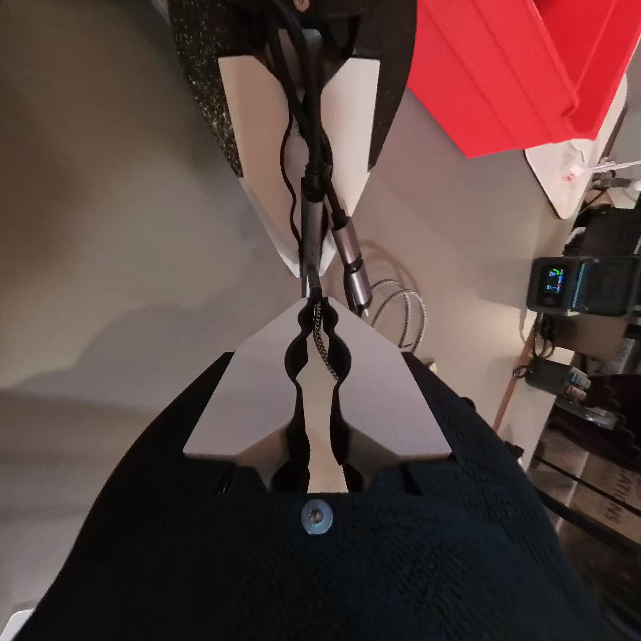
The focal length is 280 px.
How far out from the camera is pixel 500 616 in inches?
1.53

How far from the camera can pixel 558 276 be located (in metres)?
0.366

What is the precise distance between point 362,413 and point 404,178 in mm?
255

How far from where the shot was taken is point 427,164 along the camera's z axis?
0.892 ft

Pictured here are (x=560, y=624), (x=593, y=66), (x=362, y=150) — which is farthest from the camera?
(x=593, y=66)

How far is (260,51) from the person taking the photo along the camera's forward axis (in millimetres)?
111

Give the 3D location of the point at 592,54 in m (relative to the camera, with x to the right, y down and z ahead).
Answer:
(0.224, -0.218, 0.233)

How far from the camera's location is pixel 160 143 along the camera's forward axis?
6.78 inches

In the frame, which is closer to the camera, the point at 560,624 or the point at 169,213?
the point at 560,624

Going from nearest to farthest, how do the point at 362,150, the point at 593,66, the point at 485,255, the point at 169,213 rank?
the point at 362,150, the point at 169,213, the point at 593,66, the point at 485,255

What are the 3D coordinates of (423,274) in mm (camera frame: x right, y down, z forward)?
(111, -49, 297)

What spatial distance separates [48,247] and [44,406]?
0.314 feet

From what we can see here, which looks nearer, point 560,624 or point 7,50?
point 560,624

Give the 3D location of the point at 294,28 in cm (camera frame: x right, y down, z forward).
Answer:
(-0.9, -10.5, 10.1)

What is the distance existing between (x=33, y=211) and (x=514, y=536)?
238 millimetres

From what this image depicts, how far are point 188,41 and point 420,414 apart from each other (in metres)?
0.148

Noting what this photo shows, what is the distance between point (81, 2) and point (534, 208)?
0.463m

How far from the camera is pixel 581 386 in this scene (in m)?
0.417

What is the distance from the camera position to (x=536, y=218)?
0.374 metres

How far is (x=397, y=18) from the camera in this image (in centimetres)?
10.8

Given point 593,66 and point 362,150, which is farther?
point 593,66

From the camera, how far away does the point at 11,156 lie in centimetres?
14.4

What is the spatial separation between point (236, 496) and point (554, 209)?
518 millimetres
